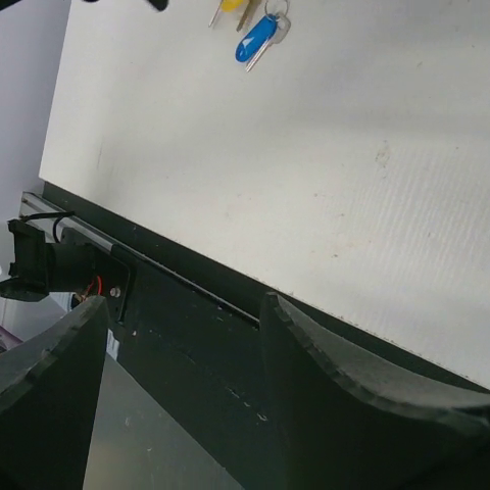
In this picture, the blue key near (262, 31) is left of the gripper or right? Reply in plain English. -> In this image, the blue key near (262, 31) sits on the gripper's right.
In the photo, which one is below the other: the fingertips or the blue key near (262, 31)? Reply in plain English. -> In the photo, the fingertips are below the blue key near (262, 31).
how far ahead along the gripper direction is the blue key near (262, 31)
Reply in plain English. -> In the gripper's forward direction, the gap from the tips to the blue key near (262, 31) measures 11.8 in.
